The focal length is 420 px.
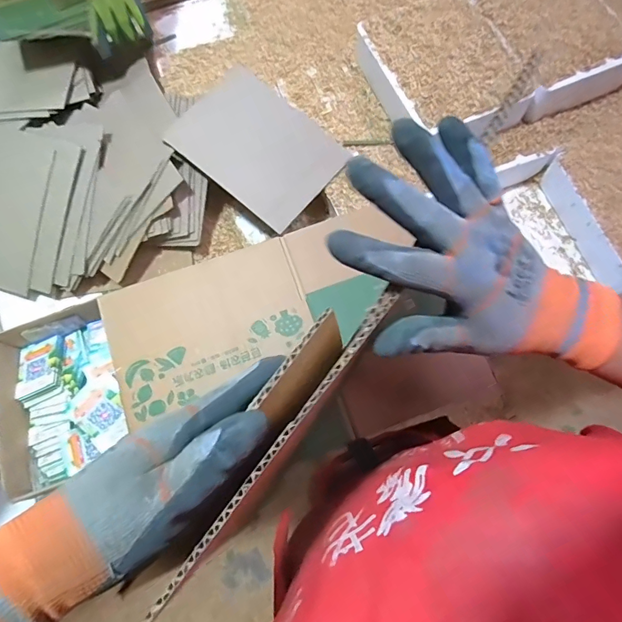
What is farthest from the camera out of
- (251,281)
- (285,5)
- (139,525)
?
(285,5)

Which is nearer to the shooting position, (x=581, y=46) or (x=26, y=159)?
(x=581, y=46)

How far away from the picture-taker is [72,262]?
0.665 metres

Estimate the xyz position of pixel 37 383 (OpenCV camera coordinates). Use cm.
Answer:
(-37.5, 9.9, 60.2)

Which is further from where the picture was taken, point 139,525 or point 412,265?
point 412,265

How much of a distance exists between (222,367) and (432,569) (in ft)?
1.151

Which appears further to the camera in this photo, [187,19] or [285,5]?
[187,19]

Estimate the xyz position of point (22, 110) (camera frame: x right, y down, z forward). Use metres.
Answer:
(-0.475, -0.334, 0.713)

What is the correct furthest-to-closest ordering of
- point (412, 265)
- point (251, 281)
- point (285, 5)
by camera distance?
point (285, 5) > point (251, 281) > point (412, 265)

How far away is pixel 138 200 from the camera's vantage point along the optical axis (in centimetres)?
63.4

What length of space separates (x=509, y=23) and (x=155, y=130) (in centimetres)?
56.5

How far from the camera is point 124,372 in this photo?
20.38 inches

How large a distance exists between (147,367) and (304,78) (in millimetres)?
546

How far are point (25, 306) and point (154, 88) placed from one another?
15.95 inches

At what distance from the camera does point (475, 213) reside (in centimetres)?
24.5

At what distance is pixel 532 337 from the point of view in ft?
0.851

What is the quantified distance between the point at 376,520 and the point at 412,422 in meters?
0.209

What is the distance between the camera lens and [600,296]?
26.3cm

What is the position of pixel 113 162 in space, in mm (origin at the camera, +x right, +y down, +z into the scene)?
(-302, -229, 656)

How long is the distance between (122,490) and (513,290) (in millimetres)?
232

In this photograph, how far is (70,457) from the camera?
1.916ft

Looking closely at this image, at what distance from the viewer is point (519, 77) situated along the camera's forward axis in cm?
28.2

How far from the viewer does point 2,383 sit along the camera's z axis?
0.592 m
